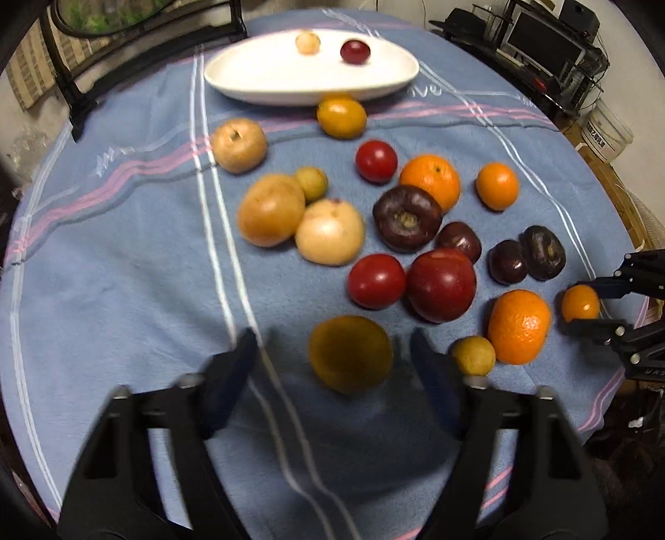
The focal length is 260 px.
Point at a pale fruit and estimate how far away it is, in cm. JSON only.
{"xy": [271, 210], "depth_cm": 13.0}
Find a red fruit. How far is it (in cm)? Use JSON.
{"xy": [442, 276], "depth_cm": 11.9}
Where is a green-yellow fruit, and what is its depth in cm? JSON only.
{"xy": [349, 347], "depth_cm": 10.7}
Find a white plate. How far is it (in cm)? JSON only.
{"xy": [264, 70], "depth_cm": 25.2}
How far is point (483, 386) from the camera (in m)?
0.067
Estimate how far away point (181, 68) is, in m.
0.283
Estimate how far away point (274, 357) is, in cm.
13.0
